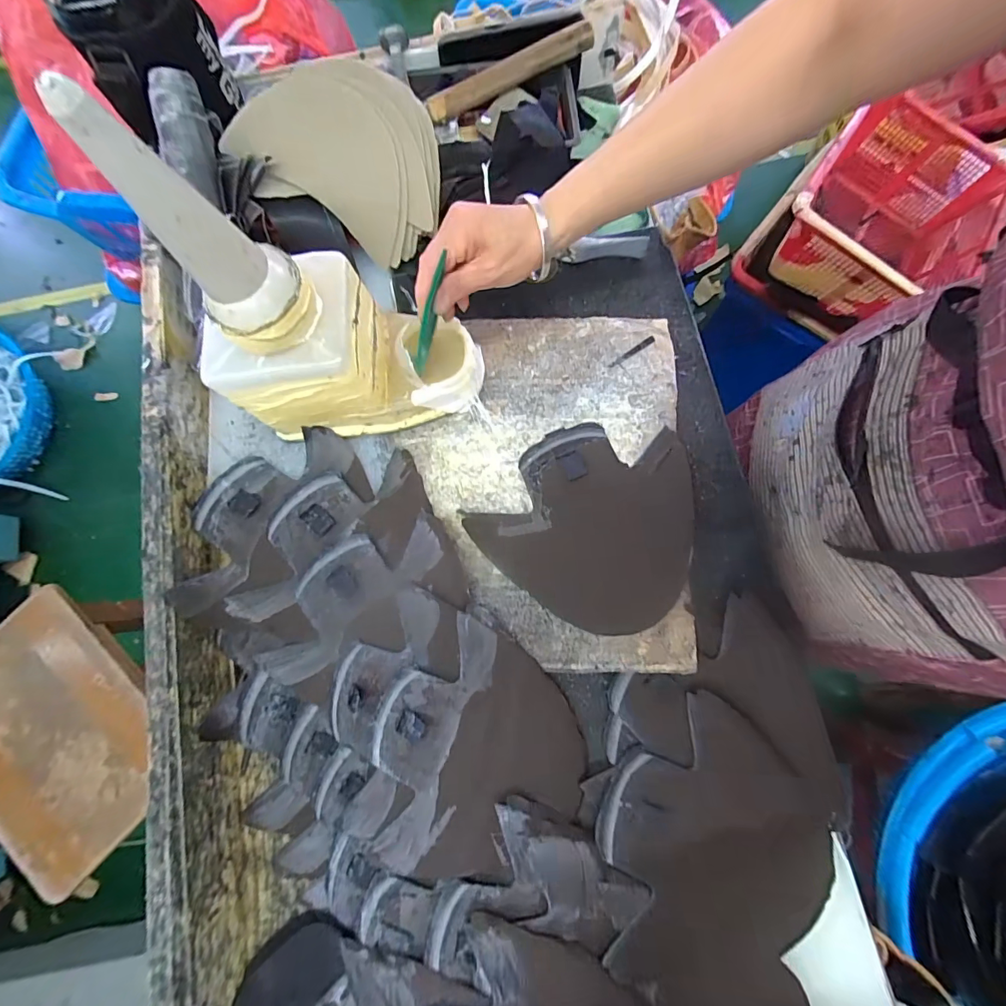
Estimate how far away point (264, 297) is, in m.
0.27
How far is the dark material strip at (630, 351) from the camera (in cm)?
43.1
